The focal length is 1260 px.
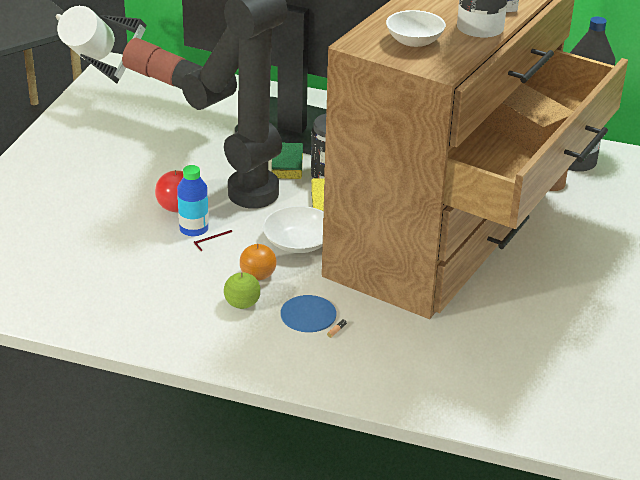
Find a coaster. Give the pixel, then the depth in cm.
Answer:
[308, 313], 214.3 cm

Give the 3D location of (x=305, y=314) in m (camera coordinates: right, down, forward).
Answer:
(-0.025, 0.126, 2.141)

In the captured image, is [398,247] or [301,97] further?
[301,97]

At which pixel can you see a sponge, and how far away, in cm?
[289, 161], 248.1 cm

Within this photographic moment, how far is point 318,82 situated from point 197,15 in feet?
1.466

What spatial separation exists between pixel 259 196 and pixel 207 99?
0.765 ft

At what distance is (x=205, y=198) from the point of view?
90.11 inches

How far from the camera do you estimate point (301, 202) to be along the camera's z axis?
2.417 meters

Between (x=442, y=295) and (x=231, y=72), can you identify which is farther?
(x=231, y=72)

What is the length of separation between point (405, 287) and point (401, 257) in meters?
0.060

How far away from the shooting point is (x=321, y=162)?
2433 millimetres

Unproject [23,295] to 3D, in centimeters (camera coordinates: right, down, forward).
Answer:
(-50.9, 9.5, 217.1)

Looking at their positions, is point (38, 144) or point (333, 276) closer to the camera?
point (333, 276)

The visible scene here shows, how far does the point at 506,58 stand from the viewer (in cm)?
200.8

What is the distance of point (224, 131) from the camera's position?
2619 mm

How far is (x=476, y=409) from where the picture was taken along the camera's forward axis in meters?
1.970

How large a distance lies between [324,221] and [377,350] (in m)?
0.245

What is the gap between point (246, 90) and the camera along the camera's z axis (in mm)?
2264

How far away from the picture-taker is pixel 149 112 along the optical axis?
2674 mm
